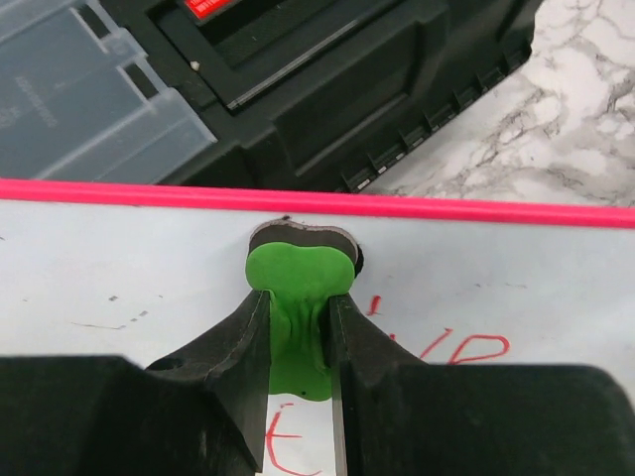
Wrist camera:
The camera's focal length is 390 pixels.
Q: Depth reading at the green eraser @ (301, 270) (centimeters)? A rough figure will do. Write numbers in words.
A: Thirteen centimetres
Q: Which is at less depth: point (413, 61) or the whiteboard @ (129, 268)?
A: The whiteboard @ (129, 268)
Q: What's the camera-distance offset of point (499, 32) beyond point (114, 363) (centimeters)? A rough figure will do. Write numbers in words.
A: Twenty-four centimetres
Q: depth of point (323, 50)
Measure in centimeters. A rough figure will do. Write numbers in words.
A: Twenty centimetres
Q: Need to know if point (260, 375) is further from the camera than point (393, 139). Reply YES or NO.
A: NO
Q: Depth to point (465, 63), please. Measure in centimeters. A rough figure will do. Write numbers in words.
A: Twenty-seven centimetres
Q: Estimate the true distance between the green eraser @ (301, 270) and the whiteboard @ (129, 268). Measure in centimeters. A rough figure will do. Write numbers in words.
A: Seven centimetres
